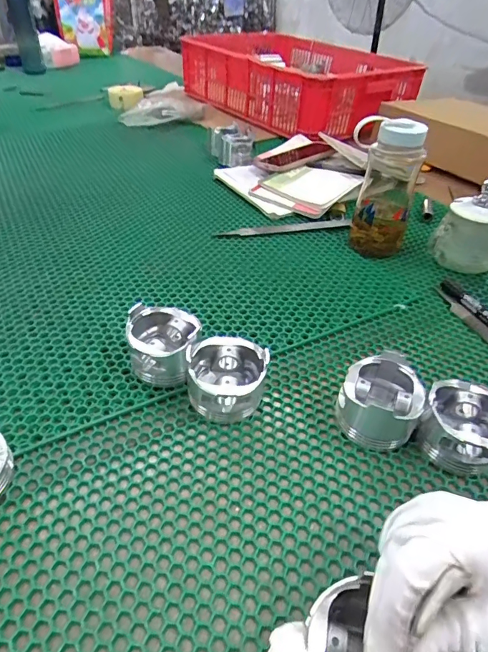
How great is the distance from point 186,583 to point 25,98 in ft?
4.448

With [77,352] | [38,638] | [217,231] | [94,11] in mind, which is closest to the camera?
[38,638]

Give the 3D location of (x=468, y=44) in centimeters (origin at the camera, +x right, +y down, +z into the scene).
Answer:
(98.0, -123.0, 182.3)

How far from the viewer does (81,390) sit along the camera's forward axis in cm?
40.6

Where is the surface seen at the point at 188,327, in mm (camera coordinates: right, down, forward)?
(-57, 1, 426)

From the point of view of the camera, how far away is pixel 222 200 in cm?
75.2

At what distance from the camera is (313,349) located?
0.473 meters

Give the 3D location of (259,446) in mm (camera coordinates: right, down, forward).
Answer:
(14, 108, 376)

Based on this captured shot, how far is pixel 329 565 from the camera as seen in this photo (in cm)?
30.4

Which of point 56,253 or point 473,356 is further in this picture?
point 56,253

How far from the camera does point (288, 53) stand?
1.290m

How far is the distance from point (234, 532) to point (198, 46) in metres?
1.160

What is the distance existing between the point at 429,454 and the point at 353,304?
0.213 metres

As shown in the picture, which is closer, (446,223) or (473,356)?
(473,356)

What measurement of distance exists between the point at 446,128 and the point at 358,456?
0.687 m

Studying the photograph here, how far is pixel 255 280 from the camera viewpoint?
1.851ft

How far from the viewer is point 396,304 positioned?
0.540 meters

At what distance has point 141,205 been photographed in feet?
2.366

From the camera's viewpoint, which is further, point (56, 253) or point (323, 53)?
point (323, 53)

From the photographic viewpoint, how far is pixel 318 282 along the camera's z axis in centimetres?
56.6

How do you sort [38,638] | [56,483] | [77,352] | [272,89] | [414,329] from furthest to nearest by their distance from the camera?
[272,89] > [414,329] > [77,352] > [56,483] > [38,638]

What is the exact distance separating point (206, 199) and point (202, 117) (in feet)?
1.433

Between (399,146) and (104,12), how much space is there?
5.414 ft
